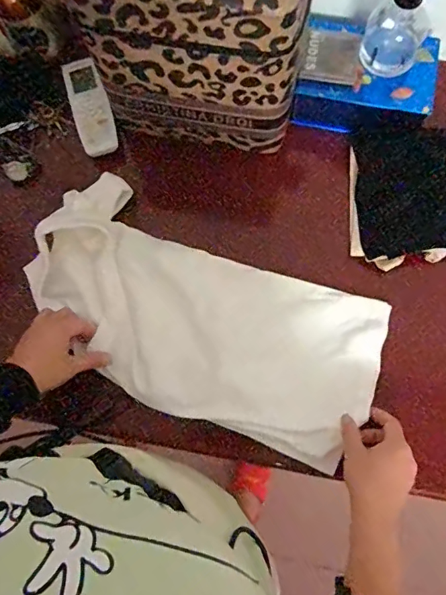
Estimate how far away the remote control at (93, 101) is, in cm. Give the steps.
Edges: (77, 60), (104, 155)
Real size across the line of sight: about 13.8 cm
Size in the image = sqrt((104 - 77)^2 + (155 - 60)^2) = 99 px
Focal length: about 470 px
Depth = focal length * real size / size in the image = 470 * 13.8 / 99 = 65.5 cm
